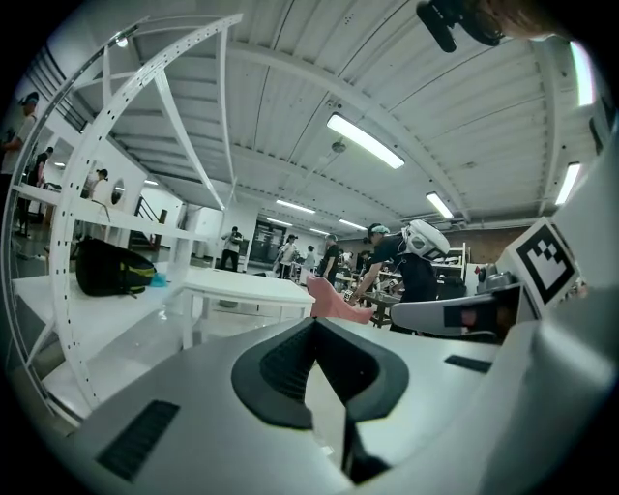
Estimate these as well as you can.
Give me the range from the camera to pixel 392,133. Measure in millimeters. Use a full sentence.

The depth of pixel 392,133 is 1399 millimeters.

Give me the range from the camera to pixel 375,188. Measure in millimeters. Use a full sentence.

The depth of pixel 375,188 is 3094 millimeters.

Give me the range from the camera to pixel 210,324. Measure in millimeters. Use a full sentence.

The depth of pixel 210,324 is 1424 millimeters.

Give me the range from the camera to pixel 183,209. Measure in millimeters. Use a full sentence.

The depth of pixel 183,209 is 1626 millimeters.

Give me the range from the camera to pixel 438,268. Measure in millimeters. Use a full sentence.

The depth of pixel 438,268 is 3355 millimeters.

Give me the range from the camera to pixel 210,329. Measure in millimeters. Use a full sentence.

The depth of pixel 210,329 is 1328 millimeters.

